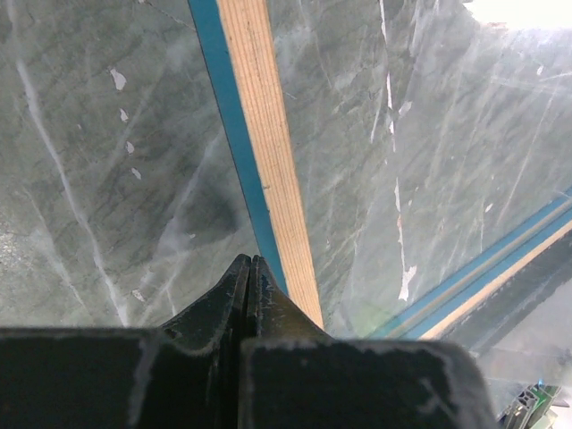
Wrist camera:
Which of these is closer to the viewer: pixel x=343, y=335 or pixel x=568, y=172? pixel x=343, y=335
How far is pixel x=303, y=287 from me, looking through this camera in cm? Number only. 16.9
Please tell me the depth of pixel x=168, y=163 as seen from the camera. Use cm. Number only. 13.0
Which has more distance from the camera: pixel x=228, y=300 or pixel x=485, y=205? pixel x=485, y=205
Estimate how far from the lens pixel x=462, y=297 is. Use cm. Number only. 30.2
